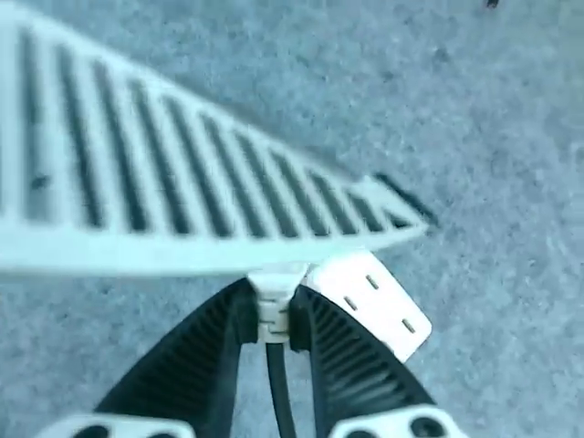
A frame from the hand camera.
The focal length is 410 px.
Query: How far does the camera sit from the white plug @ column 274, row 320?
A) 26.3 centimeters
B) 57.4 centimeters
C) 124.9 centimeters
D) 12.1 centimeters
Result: D
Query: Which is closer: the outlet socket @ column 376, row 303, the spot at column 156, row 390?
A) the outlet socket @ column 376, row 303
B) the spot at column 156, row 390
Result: B
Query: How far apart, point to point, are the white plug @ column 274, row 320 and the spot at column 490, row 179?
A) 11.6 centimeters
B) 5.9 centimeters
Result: A
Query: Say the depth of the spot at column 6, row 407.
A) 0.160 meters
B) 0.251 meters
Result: A
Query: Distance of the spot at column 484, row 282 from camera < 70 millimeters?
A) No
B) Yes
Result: A
